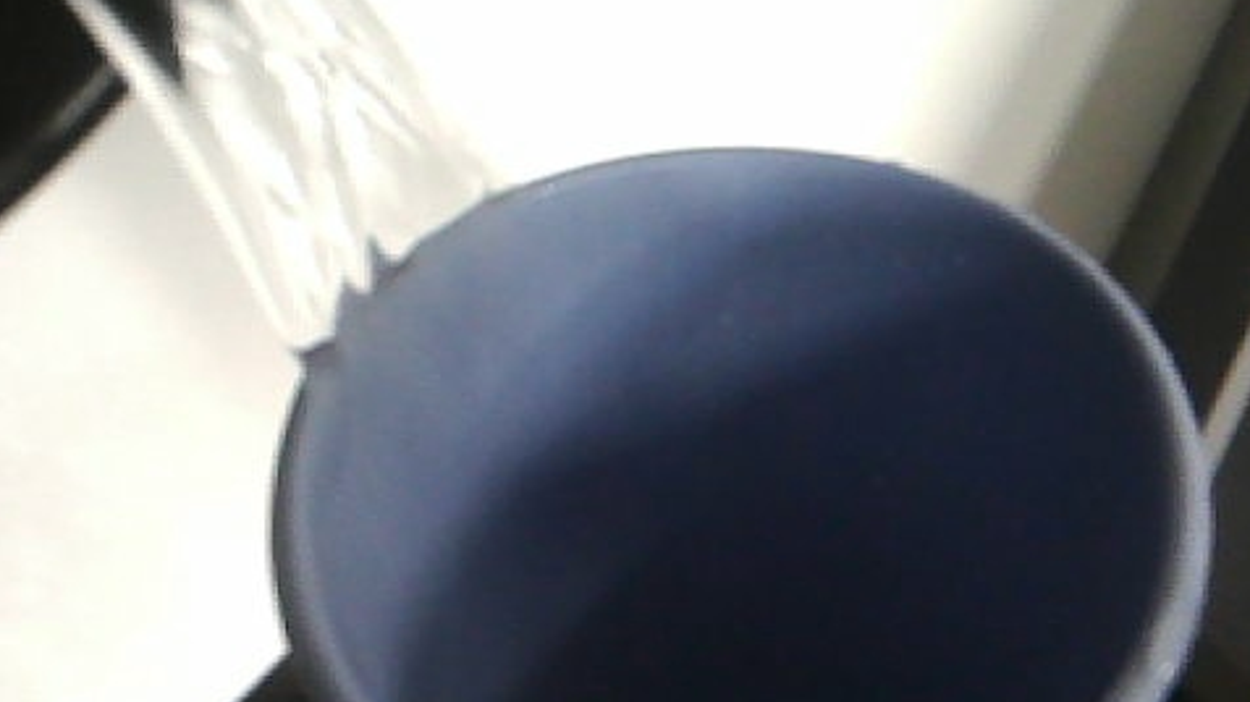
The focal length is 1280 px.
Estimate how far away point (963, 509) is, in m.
0.151
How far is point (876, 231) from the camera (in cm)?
14.8
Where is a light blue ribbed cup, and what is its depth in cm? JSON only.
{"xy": [742, 522], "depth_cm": 16.8}
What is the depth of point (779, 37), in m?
0.366
